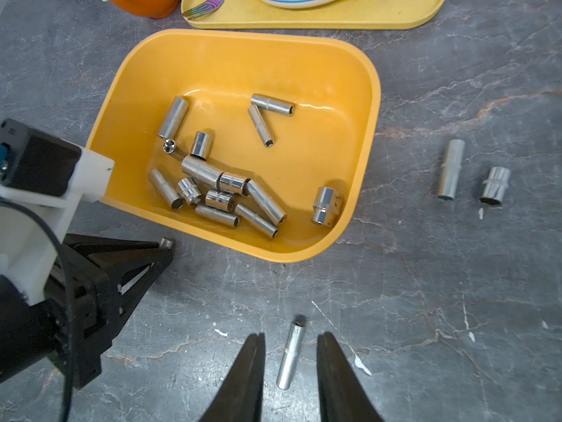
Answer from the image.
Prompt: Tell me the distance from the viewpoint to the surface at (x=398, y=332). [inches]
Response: about 7.3 inches

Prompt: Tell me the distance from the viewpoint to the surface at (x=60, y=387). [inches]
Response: about 10.0 inches

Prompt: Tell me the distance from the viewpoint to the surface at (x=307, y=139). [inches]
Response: about 9.3 inches

